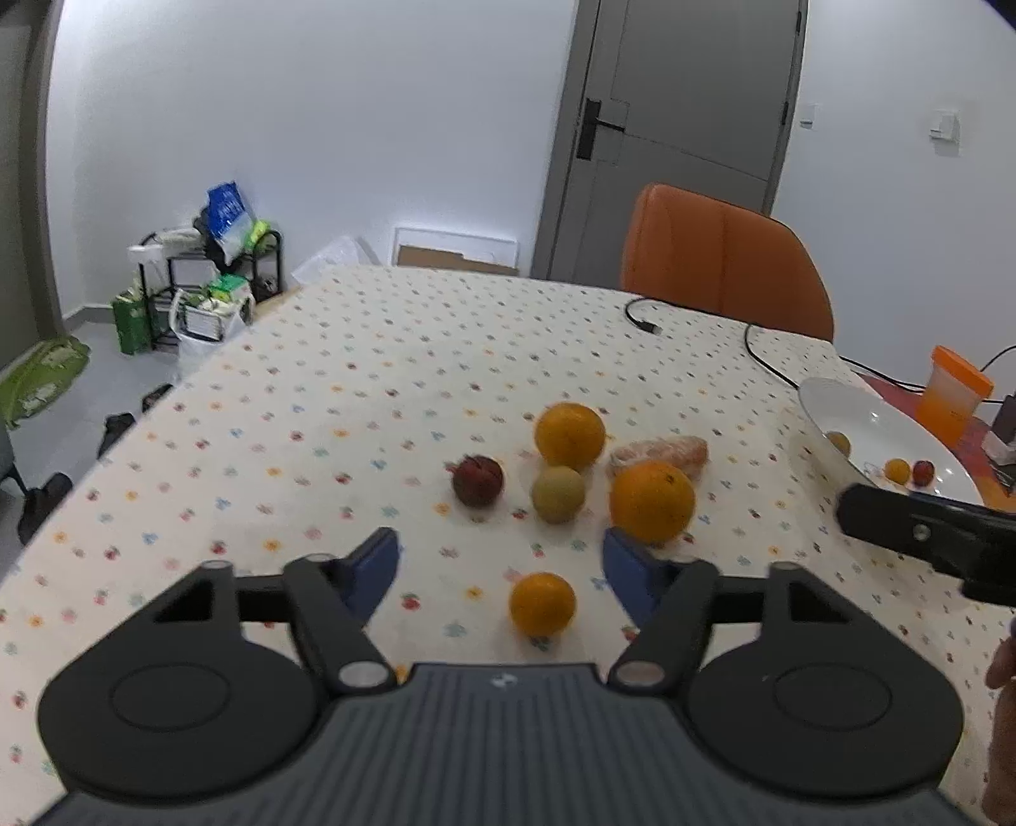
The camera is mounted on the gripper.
From the camera's point of view, is the orange chair at (724,261) or the yellow-green fruit at (557,495) farther away?
1: the orange chair
2: the yellow-green fruit
Answer: 1: the orange chair
Do you know how wide the dark red fruit at (476,481) is?
1: 1.3 cm
2: 2.5 cm
3: 4.8 cm
4: 9.3 cm
Answer: 2: 2.5 cm
Jaw opening for the yellow-green fruit at (557,495)?
Answer: 2.6 cm.
Please report the distance between the lens and the dark red fruit at (476,481).
1: 22.1 cm
2: 90.9 cm
3: 10.9 cm
4: 44.8 cm
Answer: 1: 22.1 cm
Estimate, in the real 3D scene, the distance from the dark red fruit at (476,481) to the yellow-green fruit at (557,495).
1: 0.8 cm
2: 0.4 cm
3: 3.8 cm
4: 1.8 cm
Answer: 3: 3.8 cm
